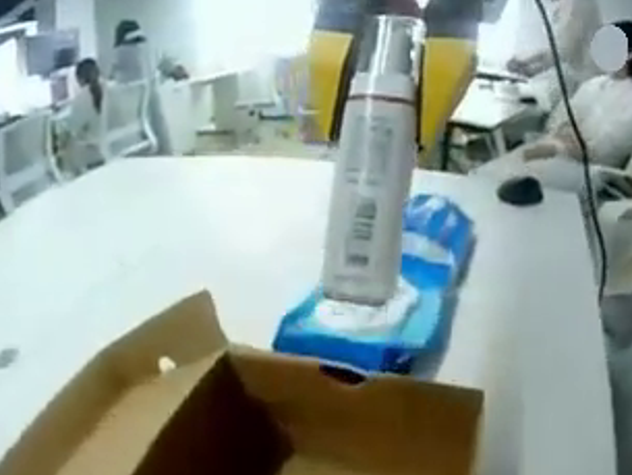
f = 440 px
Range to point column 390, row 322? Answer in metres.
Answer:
Estimated at 0.350 metres.
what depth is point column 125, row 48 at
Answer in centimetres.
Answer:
I'd estimate 321.7 centimetres.
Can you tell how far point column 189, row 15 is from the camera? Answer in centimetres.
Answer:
500.4 centimetres.
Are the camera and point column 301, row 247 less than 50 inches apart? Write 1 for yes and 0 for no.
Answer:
1
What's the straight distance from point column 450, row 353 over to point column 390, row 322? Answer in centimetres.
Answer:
The distance is about 6.5 centimetres.
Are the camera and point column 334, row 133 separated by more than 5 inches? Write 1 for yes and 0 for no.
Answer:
1
